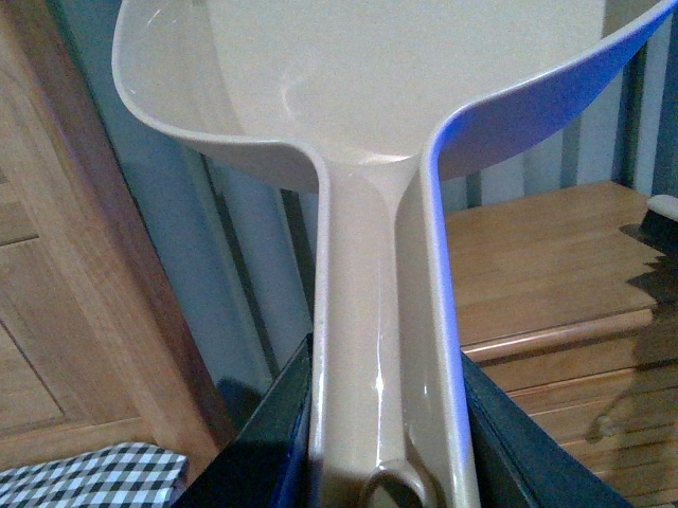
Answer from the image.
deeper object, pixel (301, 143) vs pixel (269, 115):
Pixel (269, 115)
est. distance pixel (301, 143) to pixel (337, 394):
5.8 cm
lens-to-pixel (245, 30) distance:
21.0 cm
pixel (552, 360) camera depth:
50.1 cm
